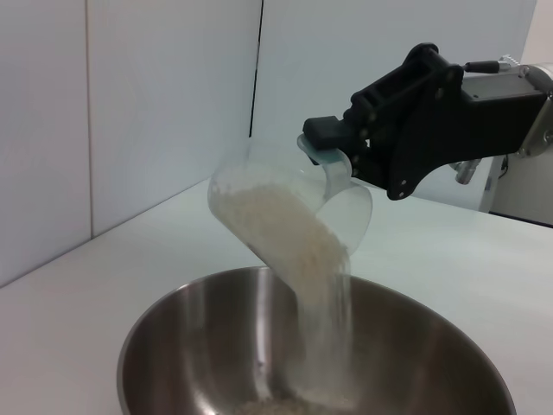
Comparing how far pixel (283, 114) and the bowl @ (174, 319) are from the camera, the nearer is the bowl @ (174, 319).
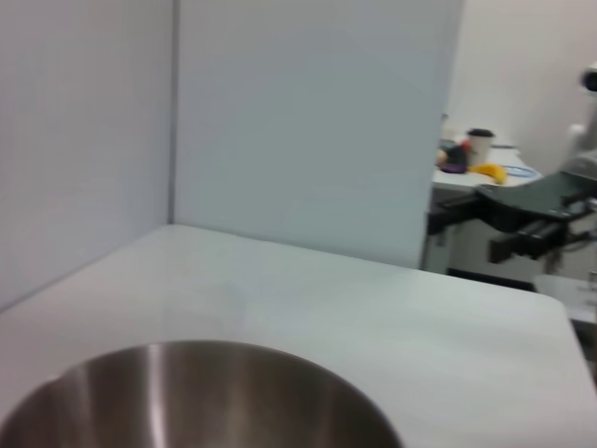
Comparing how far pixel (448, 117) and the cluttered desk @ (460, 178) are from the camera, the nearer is the cluttered desk @ (460, 178).
